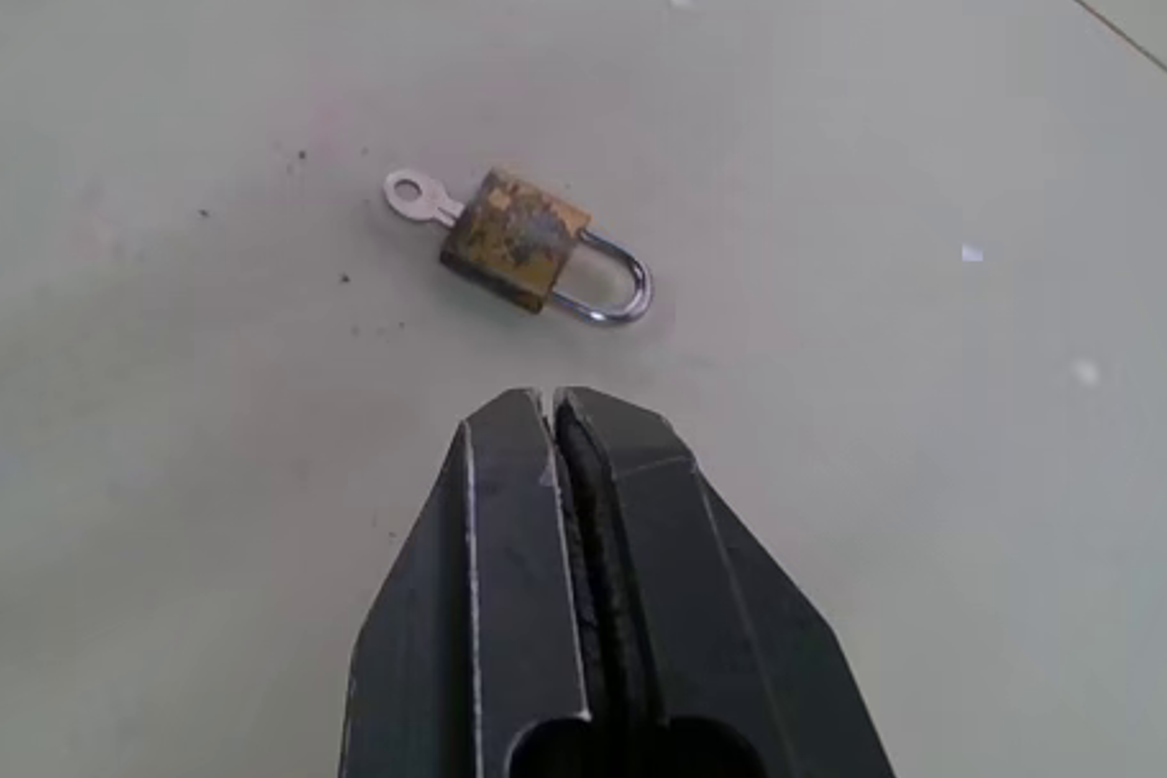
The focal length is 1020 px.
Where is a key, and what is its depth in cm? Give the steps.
Position in the image: (418, 193)
Opposite edges: (388, 177), (454, 221)
Apparent span = sqrt((454 - 388)^2 + (221 - 177)^2) = 79 px
True span ≈ 1.6 cm
Distance from the camera = focal length * true span / apparent span = 1020 * 1.6 / 79 = 20.7 cm
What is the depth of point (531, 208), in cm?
20.4
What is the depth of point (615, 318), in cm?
20.7
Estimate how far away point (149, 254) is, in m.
0.19
